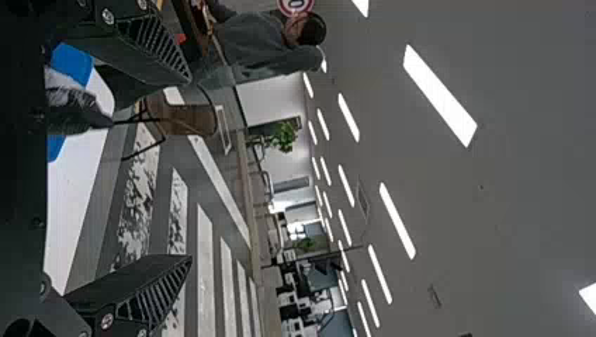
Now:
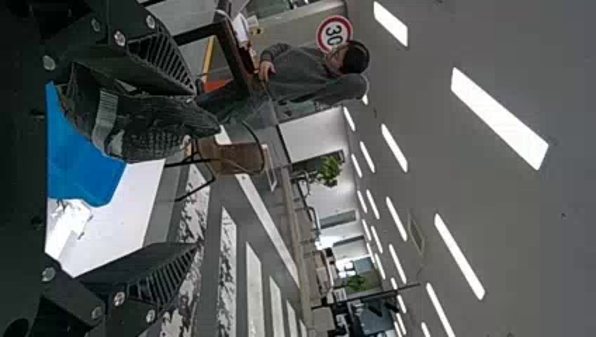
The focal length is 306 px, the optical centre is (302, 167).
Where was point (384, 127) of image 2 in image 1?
[341, 96]
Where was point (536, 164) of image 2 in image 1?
[466, 143]
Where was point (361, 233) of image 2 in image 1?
[314, 198]
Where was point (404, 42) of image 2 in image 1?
[364, 13]
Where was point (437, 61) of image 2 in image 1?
[394, 36]
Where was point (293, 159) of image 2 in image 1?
[249, 122]
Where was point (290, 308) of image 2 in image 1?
[240, 268]
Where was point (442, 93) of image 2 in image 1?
[394, 69]
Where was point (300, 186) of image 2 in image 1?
[255, 150]
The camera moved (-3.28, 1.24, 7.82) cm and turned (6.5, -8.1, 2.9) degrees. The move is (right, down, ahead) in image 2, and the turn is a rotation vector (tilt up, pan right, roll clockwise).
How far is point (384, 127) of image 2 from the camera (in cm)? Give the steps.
Match in image 1: (341, 96)
Lens distortion: small
Without the rotation = (341, 96) rotated by (-6.5, 8.1, -2.9) degrees = (382, 127)
Disparity in x = 382 - 384 = -2 px, too small to triangulate
Depth ~ 607.2 cm
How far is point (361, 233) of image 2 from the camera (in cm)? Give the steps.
Match in image 1: (314, 198)
Lens distortion: small
Without the rotation = (314, 198) rotated by (-6.5, 8.1, -2.9) degrees = (361, 233)
Disparity in x = 361 - 361 = 0 px, too small to triangulate
Depth ~ 894.0 cm
